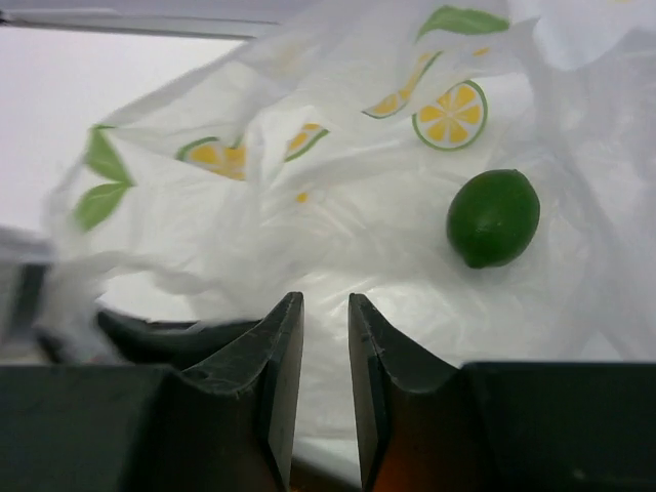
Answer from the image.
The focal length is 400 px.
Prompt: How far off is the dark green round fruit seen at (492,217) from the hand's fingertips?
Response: Approximately 19.7 cm.

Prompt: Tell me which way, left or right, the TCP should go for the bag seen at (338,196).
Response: Right.

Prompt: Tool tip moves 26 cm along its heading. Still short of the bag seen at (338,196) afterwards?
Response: No.

